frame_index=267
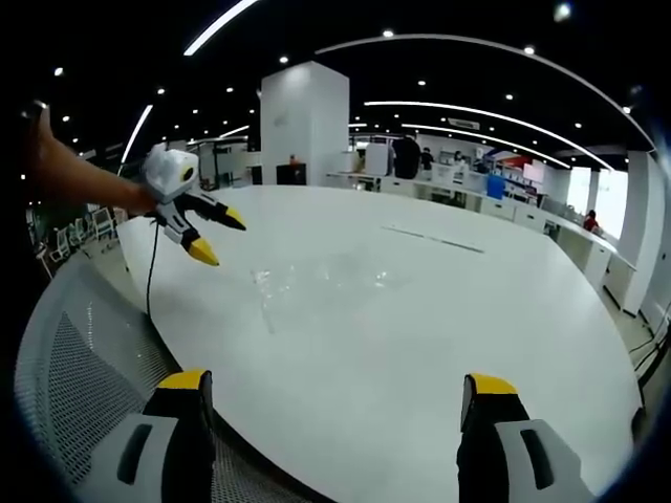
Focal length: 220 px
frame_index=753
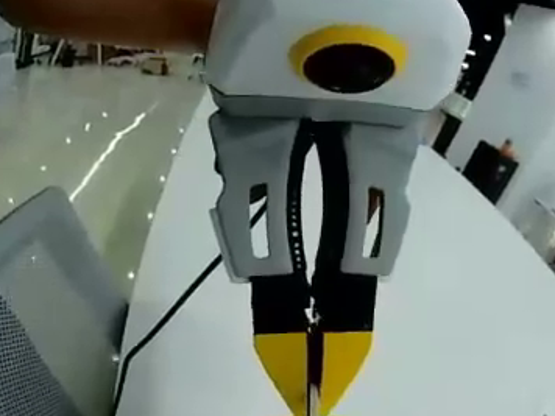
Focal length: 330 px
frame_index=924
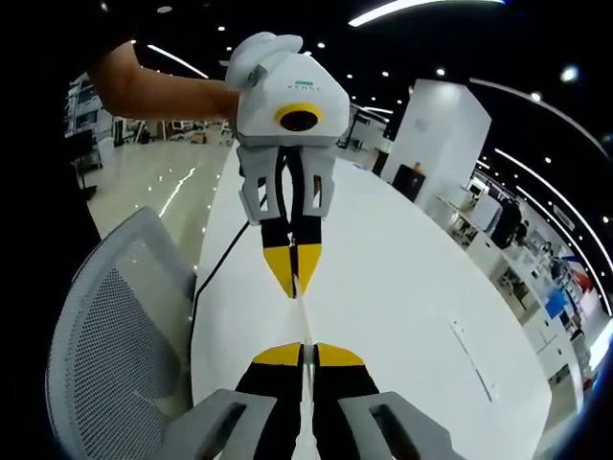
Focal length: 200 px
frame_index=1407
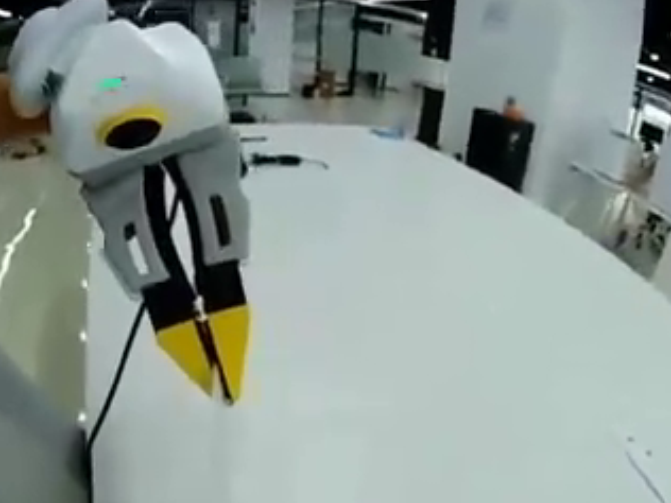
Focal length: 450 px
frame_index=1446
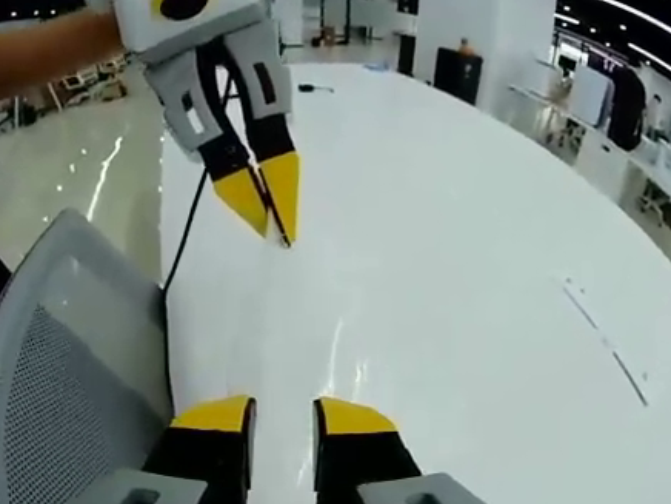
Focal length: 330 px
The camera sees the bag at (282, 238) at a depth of 17.0 cm.
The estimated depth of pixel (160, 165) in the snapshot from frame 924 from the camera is 284.0 cm.
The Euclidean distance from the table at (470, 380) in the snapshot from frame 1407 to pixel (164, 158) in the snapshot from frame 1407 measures 43.8 cm.
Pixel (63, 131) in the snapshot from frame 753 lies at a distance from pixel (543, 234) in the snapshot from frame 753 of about 439.2 cm.
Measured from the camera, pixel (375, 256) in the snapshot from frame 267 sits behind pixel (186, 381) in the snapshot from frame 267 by 36.9 cm.
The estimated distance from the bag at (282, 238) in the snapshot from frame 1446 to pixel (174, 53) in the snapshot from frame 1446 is 12.1 cm.
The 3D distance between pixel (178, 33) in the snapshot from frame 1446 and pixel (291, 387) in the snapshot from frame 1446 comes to 30.8 cm.
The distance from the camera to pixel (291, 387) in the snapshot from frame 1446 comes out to 30.5 cm.
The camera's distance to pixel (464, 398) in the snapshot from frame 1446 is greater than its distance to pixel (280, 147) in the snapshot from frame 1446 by 15.1 cm.
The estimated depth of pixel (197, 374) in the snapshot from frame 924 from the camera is 21.1 cm.
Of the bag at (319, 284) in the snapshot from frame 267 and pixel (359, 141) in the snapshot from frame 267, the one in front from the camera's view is the bag at (319, 284) in the snapshot from frame 267.
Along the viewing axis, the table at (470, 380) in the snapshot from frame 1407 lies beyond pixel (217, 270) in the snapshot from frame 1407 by 30.6 cm.
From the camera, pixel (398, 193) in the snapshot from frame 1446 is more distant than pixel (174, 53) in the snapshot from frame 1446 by 45.6 cm.
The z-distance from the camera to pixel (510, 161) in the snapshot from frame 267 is 431.7 cm.
